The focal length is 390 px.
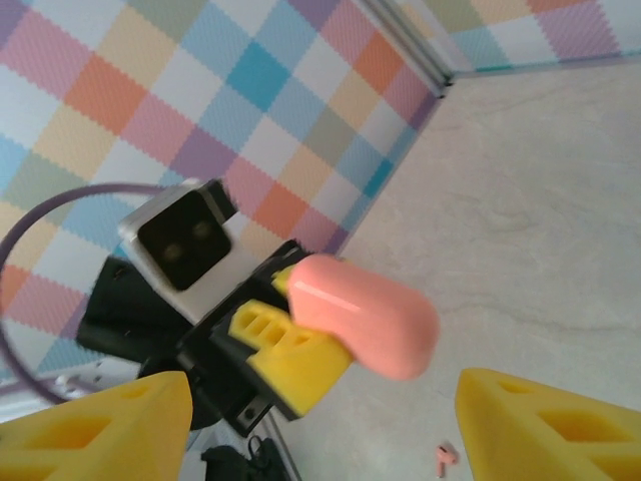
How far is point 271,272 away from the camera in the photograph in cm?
21.7

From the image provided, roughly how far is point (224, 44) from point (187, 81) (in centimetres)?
8.7

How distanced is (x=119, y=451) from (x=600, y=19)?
0.668m

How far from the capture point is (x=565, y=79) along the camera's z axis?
1.820 feet

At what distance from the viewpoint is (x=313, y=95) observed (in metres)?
0.734

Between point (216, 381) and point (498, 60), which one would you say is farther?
point (498, 60)

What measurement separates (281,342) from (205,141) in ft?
1.931

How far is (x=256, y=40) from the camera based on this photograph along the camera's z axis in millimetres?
665

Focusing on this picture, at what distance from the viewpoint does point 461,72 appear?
781 millimetres

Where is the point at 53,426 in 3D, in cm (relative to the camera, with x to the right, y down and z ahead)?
(-4.6, 3.2, 6.9)

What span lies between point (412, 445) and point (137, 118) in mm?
614

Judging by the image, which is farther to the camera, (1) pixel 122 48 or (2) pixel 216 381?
(1) pixel 122 48

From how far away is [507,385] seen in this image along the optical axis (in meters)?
0.079

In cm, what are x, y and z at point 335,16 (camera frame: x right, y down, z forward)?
(3.5, -40.8, 70.8)

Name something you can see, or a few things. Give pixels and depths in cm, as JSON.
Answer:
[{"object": "salmon-pink charging case", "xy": [366, 313], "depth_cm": 13.5}]

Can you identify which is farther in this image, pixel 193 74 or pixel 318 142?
pixel 318 142

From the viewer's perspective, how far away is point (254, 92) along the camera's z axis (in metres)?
0.689

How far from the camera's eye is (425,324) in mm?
133
